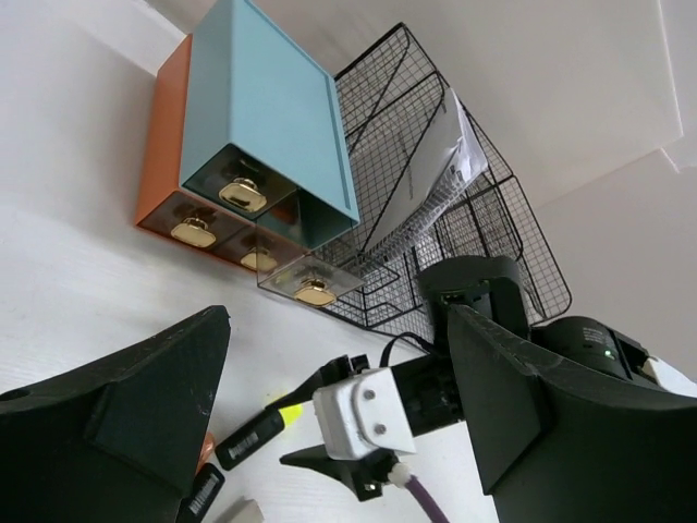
the drawer box @ (265, 142) lateral side vs the fingertips	left
fingertips to the brass drawer knob @ (192, 231)	11 inches
jaw tips to the drawer box @ (265, 142) forward along the gripper's axis	9 inches
